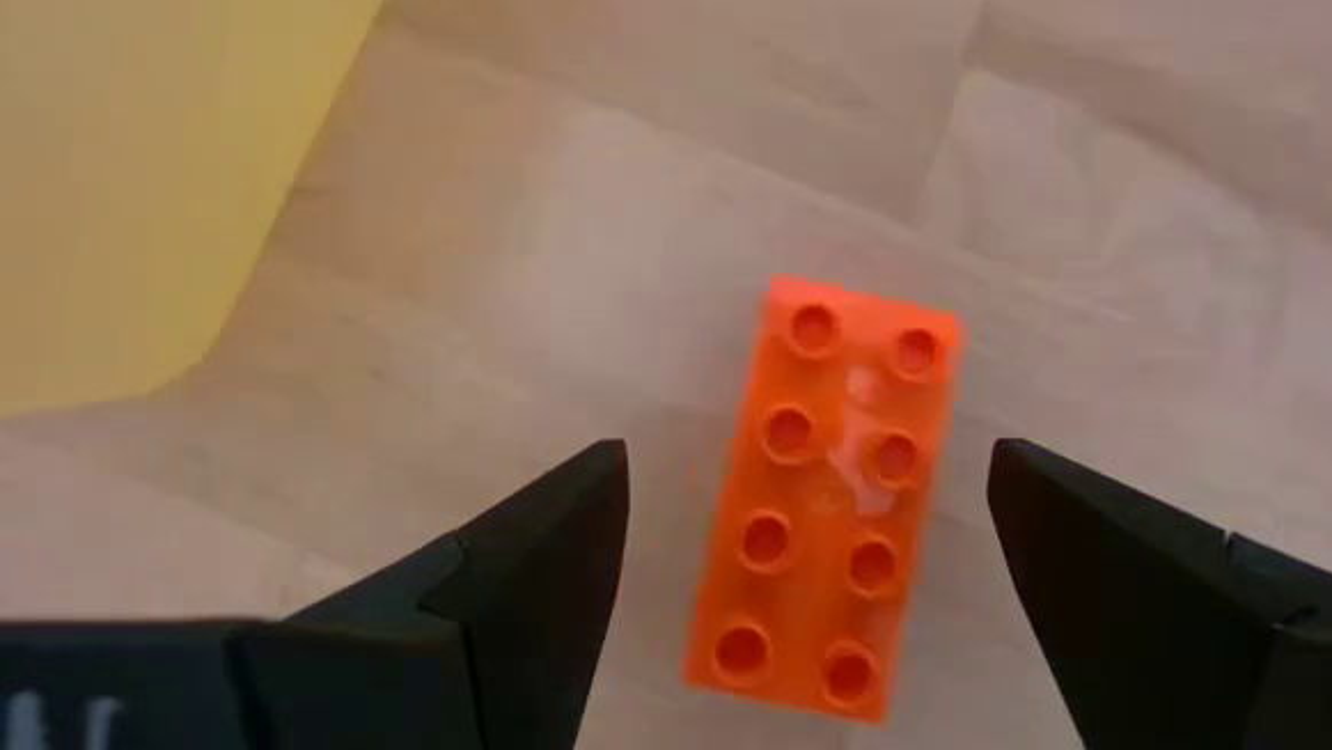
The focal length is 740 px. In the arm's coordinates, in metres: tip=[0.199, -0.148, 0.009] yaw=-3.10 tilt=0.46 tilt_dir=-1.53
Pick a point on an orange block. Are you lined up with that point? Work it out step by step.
Orange block: pixel (831, 496)
Spot straight below the gripper: (808, 467)
Gap right in the picture ≈ 0.003 m
Gap up in the picture ≈ -0.004 m
Picture right, in the arm's axes = (cos(yaw), sin(yaw)) = (cos(-3.10), sin(-3.10)) = (-0.999, -0.042)
Picture up, in the arm's axes = (-sin(yaw), cos(yaw)) = (0.042, -0.999)
Move = gap right × picture right + gap up × picture up = 0.003 × (-0.999, -0.042) + (-0.004) × (0.042, -0.999) = (-0.003, 0.004) m
Goal = tip + move = (0.199, -0.148) + (-0.003, 0.004) = (0.196, -0.144) m
Length of the move = √((-0.003)² + 0.004²) = 0.005 m
Lined up (within 0.02 m)? 0.005 < 0.02, so yes
